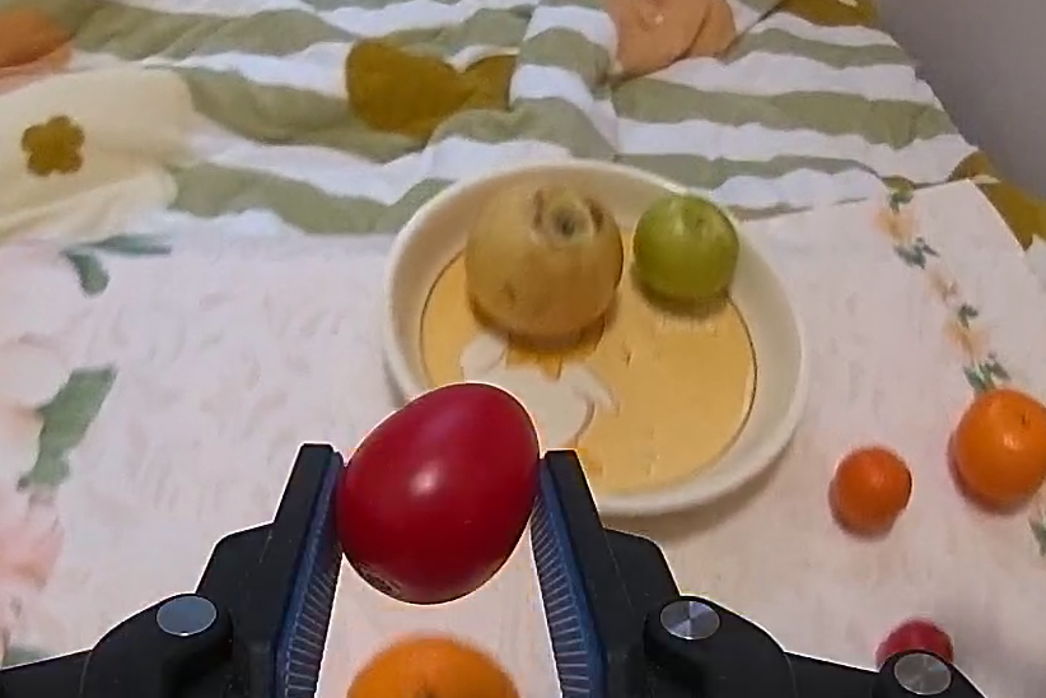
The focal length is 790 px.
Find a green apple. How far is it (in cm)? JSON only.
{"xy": [689, 246], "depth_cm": 35.5}
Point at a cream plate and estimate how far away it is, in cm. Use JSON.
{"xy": [428, 246], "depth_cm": 37.9}
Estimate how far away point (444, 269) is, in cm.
38.7
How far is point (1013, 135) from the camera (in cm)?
89.8
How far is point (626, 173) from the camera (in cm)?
40.9
